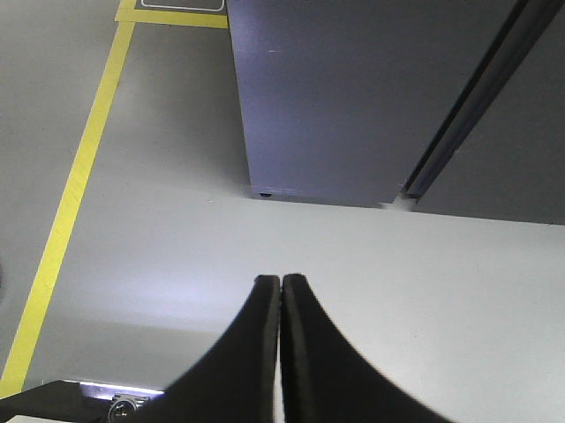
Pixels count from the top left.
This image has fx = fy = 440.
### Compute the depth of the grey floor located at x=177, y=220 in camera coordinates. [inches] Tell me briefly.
Roughly 44.0 inches from the viewpoint.

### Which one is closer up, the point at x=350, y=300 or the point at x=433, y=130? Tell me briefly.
the point at x=433, y=130

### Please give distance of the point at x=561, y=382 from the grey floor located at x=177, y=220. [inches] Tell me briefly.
That's roughly 37.6 inches.

